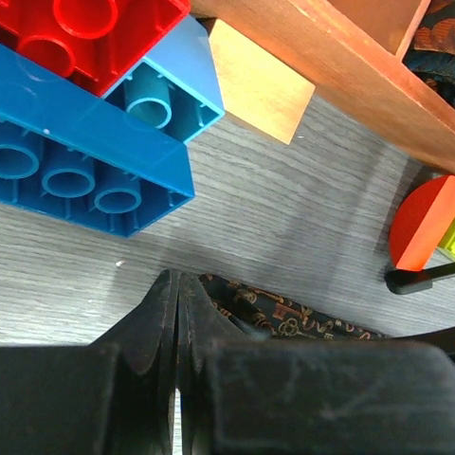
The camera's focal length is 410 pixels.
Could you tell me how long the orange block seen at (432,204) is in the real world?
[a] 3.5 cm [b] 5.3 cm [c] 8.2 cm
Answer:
b
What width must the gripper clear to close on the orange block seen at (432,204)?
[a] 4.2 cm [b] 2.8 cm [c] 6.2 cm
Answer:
b
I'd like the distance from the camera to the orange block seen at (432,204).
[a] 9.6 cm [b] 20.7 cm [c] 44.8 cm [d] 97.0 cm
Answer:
b
